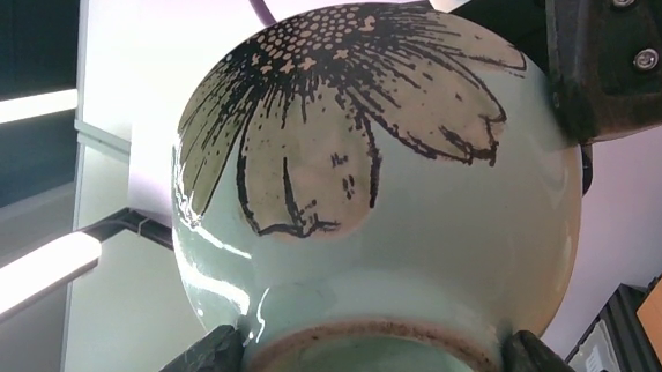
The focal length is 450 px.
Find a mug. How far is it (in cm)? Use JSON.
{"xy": [378, 171], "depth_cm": 8.3}
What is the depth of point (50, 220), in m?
2.26
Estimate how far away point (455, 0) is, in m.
0.18
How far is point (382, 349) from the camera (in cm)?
9.5
